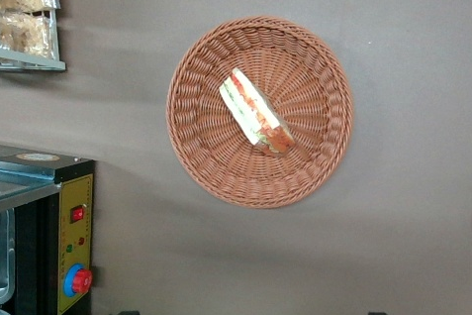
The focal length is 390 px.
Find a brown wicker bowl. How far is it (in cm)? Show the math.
Pixel: (284, 58)
Endpoints: (259, 17), (259, 207)
Span in the image = 207 - 17 = 190 px
Actual span ≈ 29.2 cm
Distance = focal length × actual span / span in the image = 390 × 29.2 / 190 = 59.9 cm
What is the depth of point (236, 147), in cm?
65.7
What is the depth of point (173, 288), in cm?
73.3
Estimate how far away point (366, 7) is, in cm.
61.0
